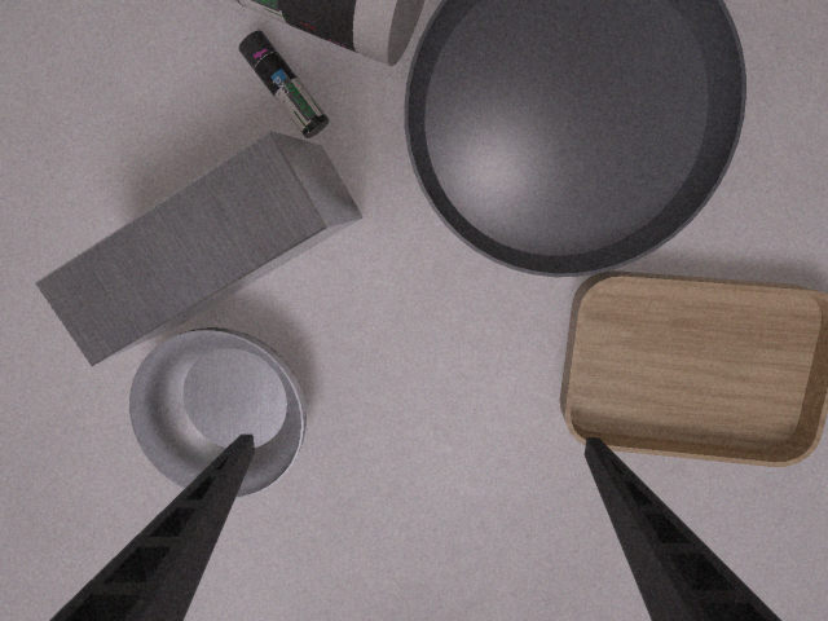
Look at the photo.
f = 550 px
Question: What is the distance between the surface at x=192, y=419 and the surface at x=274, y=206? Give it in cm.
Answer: 15.9 centimeters

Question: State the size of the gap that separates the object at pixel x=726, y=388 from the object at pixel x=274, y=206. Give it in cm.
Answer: 11.2 centimeters

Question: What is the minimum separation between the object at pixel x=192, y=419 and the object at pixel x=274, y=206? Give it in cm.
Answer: 0.4 centimeters

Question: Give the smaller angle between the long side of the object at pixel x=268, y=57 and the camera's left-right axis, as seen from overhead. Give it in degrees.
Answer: 52°

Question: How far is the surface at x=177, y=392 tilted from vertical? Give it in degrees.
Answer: 61°

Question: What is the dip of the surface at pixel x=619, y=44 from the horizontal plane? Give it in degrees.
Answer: 0°

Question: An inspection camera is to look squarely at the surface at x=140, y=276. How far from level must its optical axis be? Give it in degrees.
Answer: 90°

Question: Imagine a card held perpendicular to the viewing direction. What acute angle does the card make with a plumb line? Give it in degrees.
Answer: 76°

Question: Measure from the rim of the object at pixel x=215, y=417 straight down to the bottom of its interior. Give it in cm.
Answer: 2.4 centimeters

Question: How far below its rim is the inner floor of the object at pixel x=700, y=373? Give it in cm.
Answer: 1.5 centimeters

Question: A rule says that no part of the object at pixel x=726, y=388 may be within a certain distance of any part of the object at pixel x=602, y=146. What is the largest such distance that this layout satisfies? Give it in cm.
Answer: 0.5 centimeters

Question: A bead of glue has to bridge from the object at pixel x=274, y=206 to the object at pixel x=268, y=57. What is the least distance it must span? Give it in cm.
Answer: 0.5 centimeters

